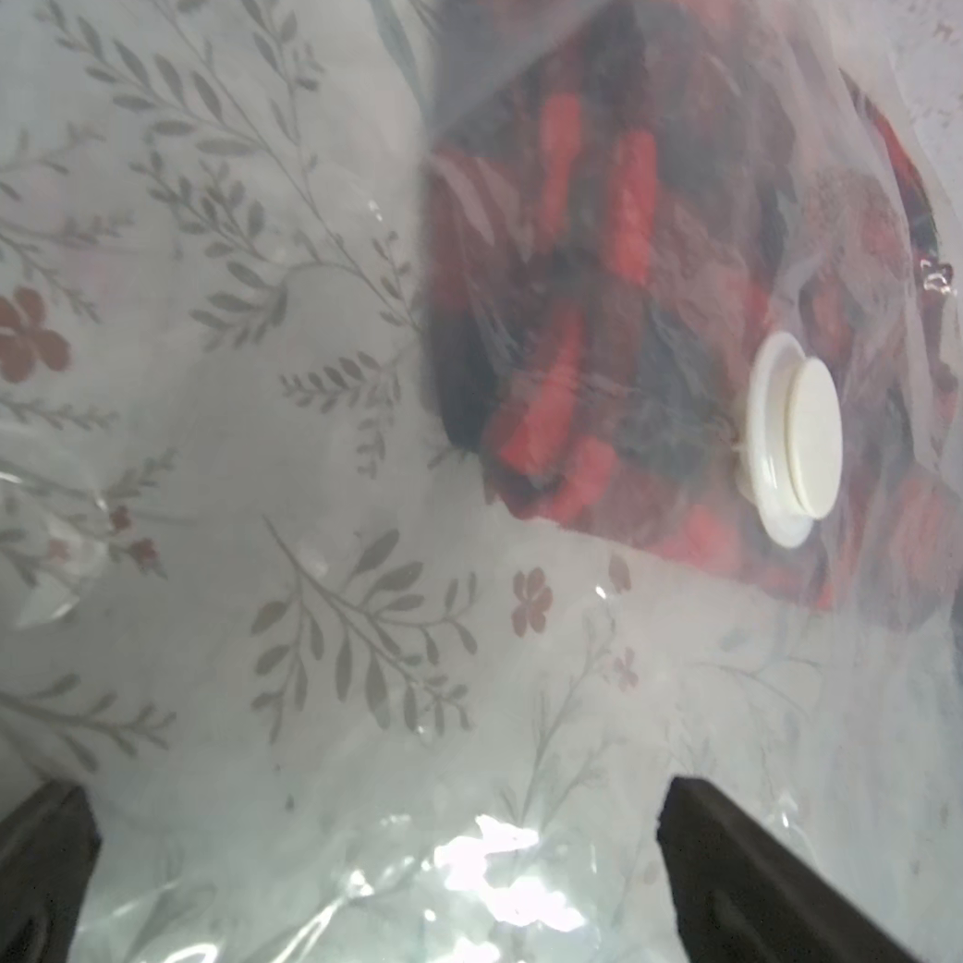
Report fingertip-to-round white valve range. In metres, please. Digits only. 0.159
